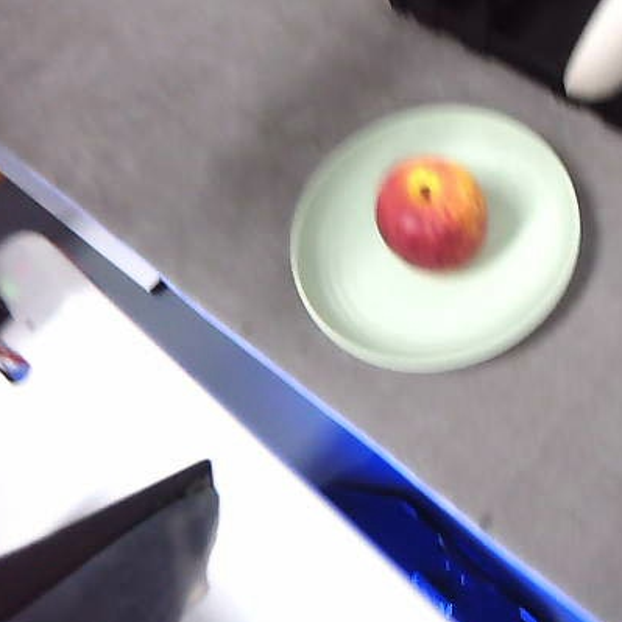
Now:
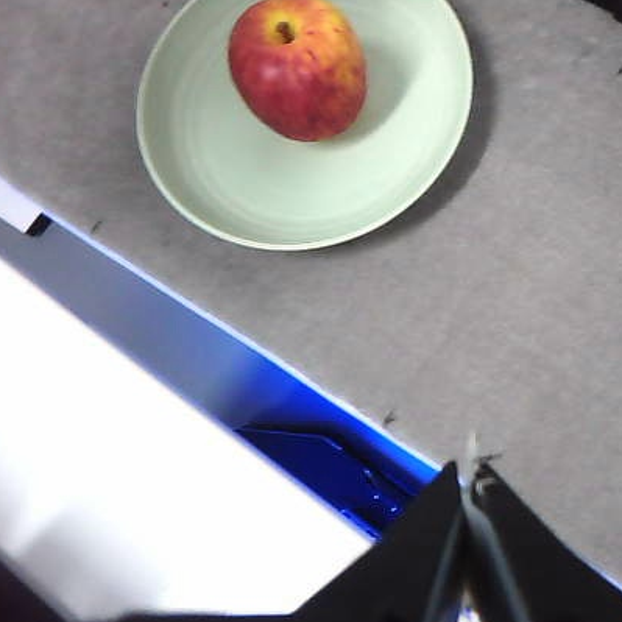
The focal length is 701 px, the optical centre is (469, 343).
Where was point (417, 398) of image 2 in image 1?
[512, 508]
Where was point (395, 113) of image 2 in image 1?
[509, 250]
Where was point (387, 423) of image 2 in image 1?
[485, 525]
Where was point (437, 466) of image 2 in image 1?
[528, 568]
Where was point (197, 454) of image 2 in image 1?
[316, 540]
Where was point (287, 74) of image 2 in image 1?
[425, 227]
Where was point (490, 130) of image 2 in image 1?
[592, 270]
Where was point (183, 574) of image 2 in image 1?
out of view
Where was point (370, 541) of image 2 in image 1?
out of view
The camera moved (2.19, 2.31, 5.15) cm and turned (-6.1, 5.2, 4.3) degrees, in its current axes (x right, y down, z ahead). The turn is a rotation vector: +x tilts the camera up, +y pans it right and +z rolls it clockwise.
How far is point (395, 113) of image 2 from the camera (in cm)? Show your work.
Match in image 1: (509, 250)
Lens distortion: small
With the camera's turn undone = (509, 250) rotated by (6.1, -5.2, -4.3) degrees = (435, 172)
Parallax in y = 172 - 113 = 59 px
Pixels from centre = 172 - 343 = -171 px
Depth = (focal length * move down - pixels from centre * move ahead) / parallax = (701 * 2.31 - (-171) * 5.15) / 59 = (1619.31 - (-880.65)) / 59 = 2499.96 / 59 = 42.4 cm
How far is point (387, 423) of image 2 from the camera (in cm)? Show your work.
Match in image 1: (485, 525)
Lens distortion: small
With the camera's turn undone = (485, 525) rotated by (6.1, -5.2, -4.3) degrees = (432, 448)
Parallax in x = 432 - 387 = 45 px
Pixels from centre = 432 - 469 = -37 px
Depth = (focal length * move right - pixels from centre * move ahead) / parallax = (701 * 2.19 - (-37) * 5.15) / 45 = (1535.19 - (-190.55)) / 45 = 1725.74 / 45 = 38.3 cm
